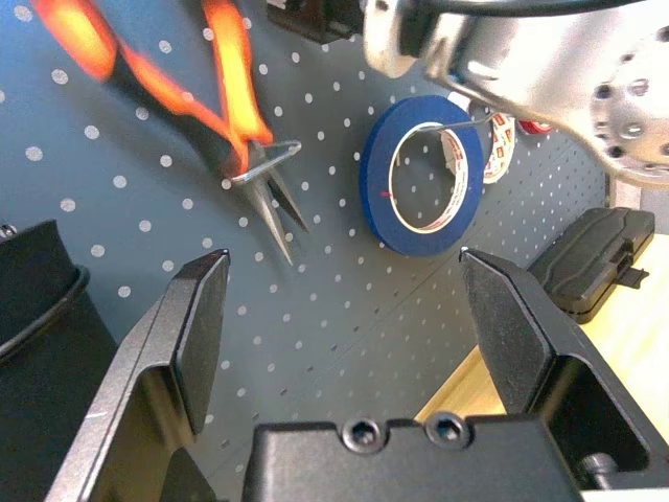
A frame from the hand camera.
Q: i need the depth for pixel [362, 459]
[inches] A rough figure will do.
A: Close to 2 inches.
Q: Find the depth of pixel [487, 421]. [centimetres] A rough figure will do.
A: 6 centimetres or so.
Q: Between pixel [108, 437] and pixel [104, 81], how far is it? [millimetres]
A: Somewhere around 185 millimetres.
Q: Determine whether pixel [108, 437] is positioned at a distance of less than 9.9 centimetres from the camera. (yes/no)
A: yes
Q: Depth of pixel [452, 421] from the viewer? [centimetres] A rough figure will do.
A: 6 centimetres.
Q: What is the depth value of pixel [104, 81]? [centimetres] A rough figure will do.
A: Around 19 centimetres.
